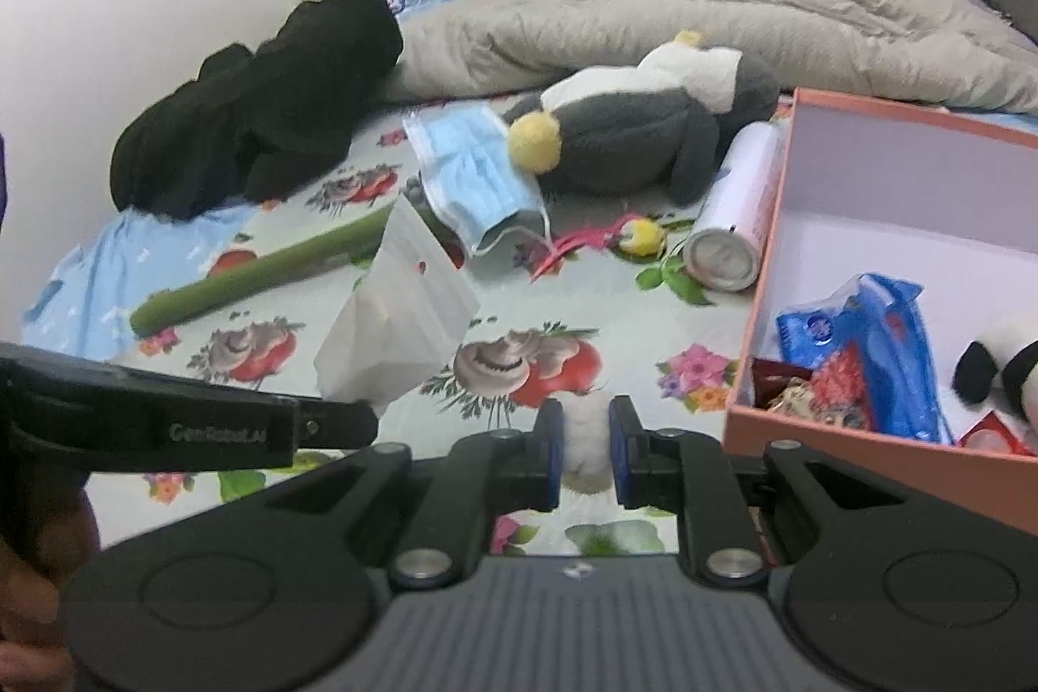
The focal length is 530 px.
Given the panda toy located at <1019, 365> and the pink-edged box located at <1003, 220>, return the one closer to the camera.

The nearer one is the panda toy.

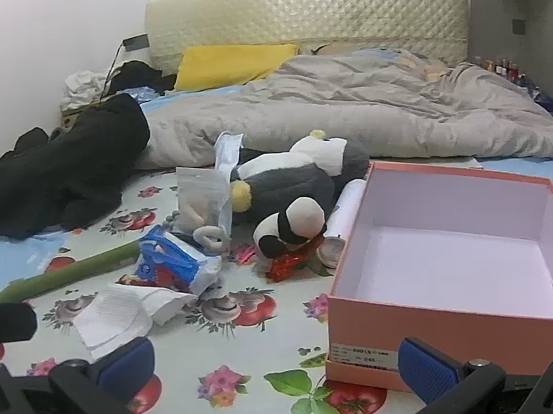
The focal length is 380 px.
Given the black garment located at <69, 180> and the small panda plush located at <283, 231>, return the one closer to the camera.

The nearer one is the small panda plush.

